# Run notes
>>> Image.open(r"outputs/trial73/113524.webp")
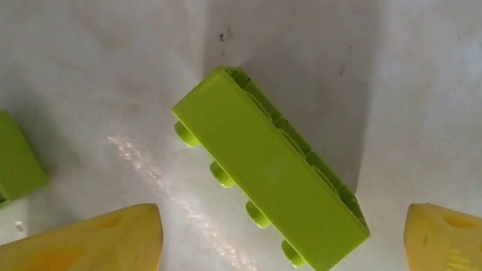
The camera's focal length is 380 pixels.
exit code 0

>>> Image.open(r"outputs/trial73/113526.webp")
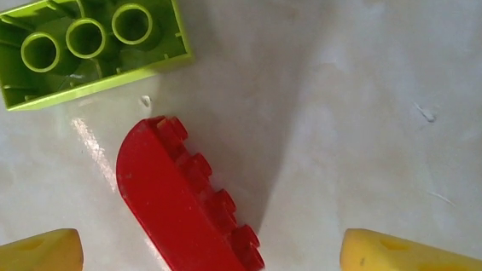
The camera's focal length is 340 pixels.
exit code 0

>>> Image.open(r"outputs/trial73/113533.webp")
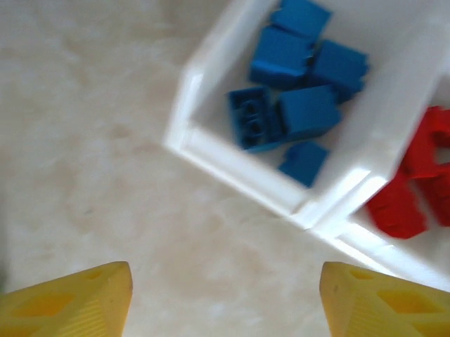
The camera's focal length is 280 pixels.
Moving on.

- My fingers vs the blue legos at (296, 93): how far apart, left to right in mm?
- It comes to 54 mm to the right.
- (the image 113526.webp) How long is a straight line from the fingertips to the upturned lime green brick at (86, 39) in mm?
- That's about 80 mm.
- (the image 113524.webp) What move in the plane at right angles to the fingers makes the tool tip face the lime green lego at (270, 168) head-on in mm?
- Jog 4 mm to the left and 5 mm up.
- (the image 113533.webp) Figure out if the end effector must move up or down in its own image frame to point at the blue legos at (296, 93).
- Up.
